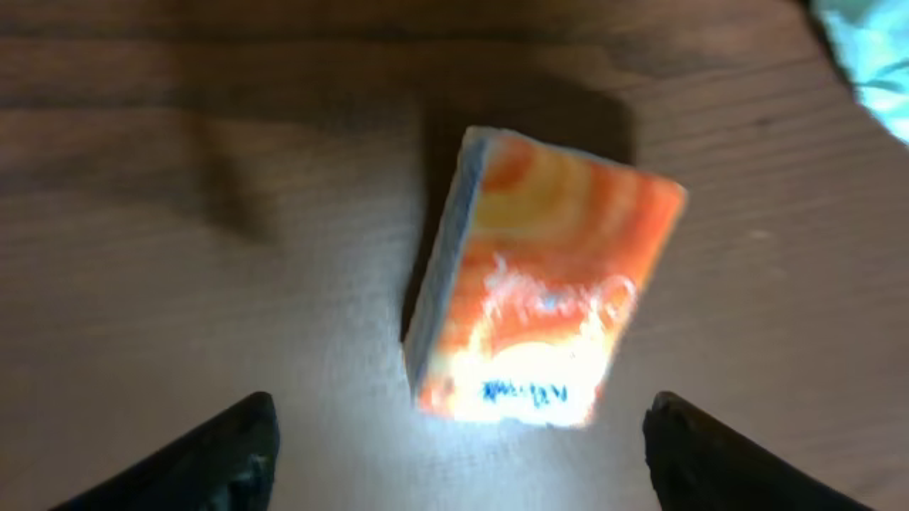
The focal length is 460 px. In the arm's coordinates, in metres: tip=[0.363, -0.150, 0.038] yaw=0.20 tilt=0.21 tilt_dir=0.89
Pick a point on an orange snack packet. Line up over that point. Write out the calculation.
Orange snack packet: pixel (560, 219)
Going straight down, the gripper lands at: (443, 378)
Gap right in the picture ≈ 0.026 m
Gap up in the picture ≈ 0.038 m
Picture right, in the arm's axes = (cos(yaw), sin(yaw)) = (cos(0.20), sin(0.20)) = (0.980, 0.199)
Picture up, in the arm's axes = (-sin(yaw), cos(yaw)) = (-0.199, 0.980)
Move = gap right × picture right + gap up × picture up = 0.026 × (0.980, 0.199) + 0.038 × (-0.199, 0.980) = (0.018, 0.042) m
Target = tip + move = (0.363, -0.150) + (0.018, 0.042) = (0.381, -0.108) m
Length of the move = √(0.018² + 0.042²) = 0.046 m
Already lined up (within 0.02 m)? 0.046 ≥ 0.02, so no
